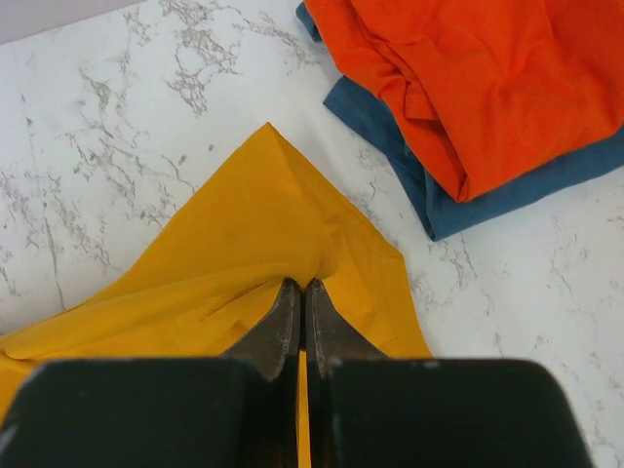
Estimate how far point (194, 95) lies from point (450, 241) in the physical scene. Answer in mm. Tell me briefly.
The real-world distance between point (450, 241) and point (194, 95) is approximately 255 millimetres.
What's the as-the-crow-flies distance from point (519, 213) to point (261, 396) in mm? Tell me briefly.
The distance of point (519, 213) from point (261, 396) is about 317 millimetres.
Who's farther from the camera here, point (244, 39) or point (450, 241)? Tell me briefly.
Depth comparison of point (244, 39) and point (450, 241): the farther is point (244, 39).
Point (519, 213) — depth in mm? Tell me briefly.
The camera is separated from point (519, 213) by 306 millimetres.
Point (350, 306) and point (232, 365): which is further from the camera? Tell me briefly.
Between point (350, 306) and point (232, 365), the object deeper in the scene is point (350, 306).
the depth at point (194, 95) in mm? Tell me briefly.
Measured from the camera, point (194, 95) is 340 millimetres away.
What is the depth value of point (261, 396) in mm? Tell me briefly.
The camera is separated from point (261, 396) by 44 millimetres.
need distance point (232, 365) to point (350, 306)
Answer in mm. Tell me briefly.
Between point (232, 365) and point (350, 306), the distance is 242 millimetres.
